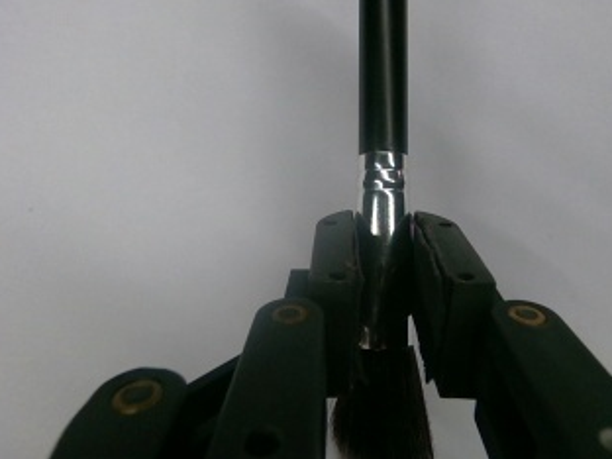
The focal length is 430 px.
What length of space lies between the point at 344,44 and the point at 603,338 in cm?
13.9

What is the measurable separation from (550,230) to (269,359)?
0.12 m

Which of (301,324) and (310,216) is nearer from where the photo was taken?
(301,324)

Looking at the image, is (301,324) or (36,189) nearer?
(301,324)

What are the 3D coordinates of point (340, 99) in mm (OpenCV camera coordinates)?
(13, -47, 153)

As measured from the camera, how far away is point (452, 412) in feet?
0.46

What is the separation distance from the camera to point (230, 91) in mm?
156

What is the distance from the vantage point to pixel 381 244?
86mm

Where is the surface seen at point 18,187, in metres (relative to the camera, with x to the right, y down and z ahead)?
(-0.101, -0.015, 0.161)

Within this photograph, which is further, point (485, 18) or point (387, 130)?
point (485, 18)

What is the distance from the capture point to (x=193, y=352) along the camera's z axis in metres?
0.15

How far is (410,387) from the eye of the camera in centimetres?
8.2

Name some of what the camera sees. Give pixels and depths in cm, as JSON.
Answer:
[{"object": "makeup brush", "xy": [383, 114], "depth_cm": 8.4}]

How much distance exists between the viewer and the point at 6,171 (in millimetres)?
161

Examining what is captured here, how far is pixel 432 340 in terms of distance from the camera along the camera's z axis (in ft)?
0.25

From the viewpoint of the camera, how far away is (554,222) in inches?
5.63

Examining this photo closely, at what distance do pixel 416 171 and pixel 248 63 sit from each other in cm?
7.2

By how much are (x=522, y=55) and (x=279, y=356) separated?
0.14 metres
